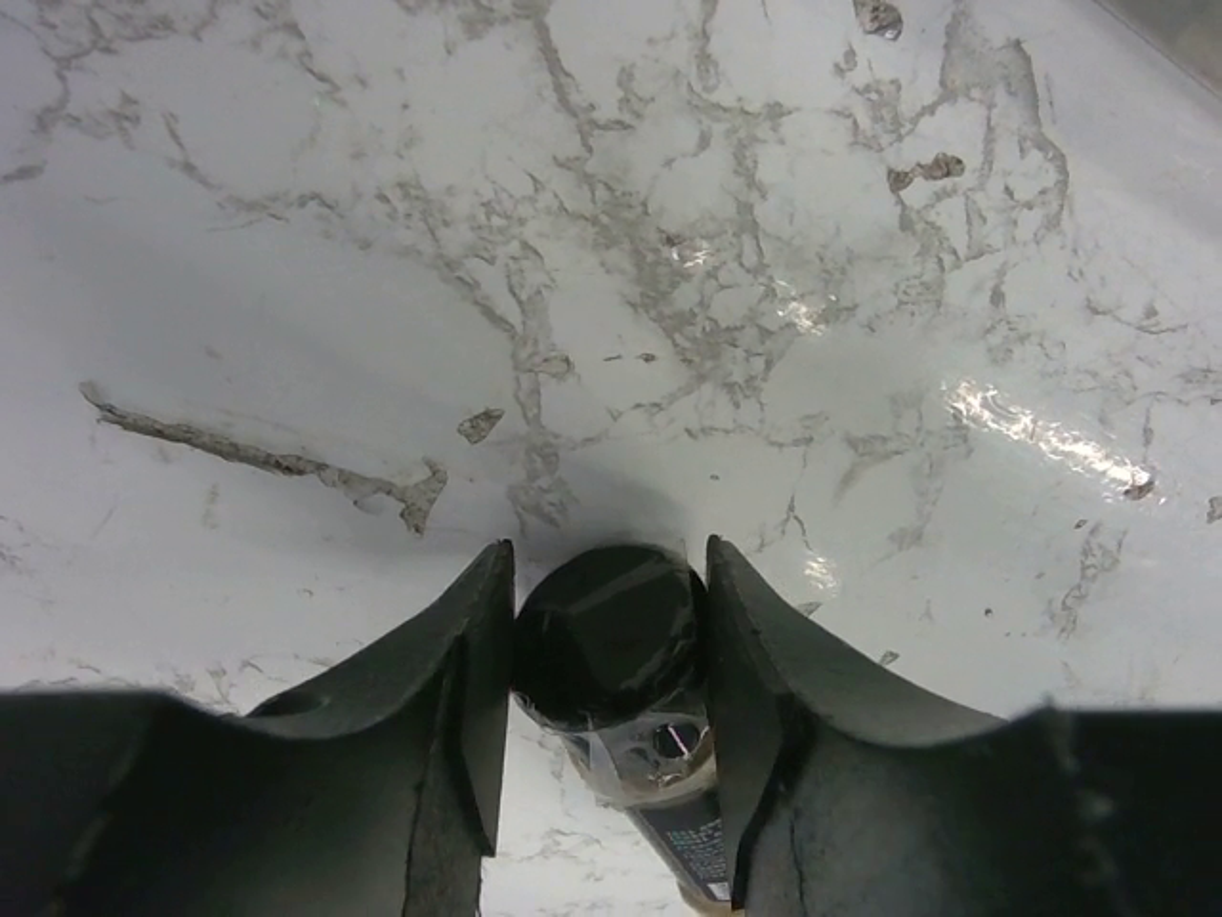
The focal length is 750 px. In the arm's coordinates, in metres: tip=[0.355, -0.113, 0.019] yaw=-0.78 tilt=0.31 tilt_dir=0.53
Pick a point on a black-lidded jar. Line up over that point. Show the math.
Black-lidded jar: pixel (608, 660)
Spot straight below the gripper: (613, 554)
Gap right in the image ≈ -0.002 m
Gap up in the image ≈ -0.004 m
Image right, in the arm's axes = (cos(yaw), sin(yaw)) = (cos(-0.78), sin(-0.78)) = (0.711, -0.703)
Image up, in the arm's axes = (-sin(yaw), cos(yaw)) = (0.703, 0.711)
Move = gap right × image right + gap up × image up = -0.002 × (0.711, -0.703) + (-0.004) × (0.703, 0.711) = (-0.004, -0.001) m
New position = tip + move = (0.355, -0.113) + (-0.004, -0.001) = (0.351, -0.114) m
Length of the move = √((-0.004)² + (-0.001)²) = 0.004 m
Lined up before moving (within 0.02 m)? 0.004 < 0.02, so yes
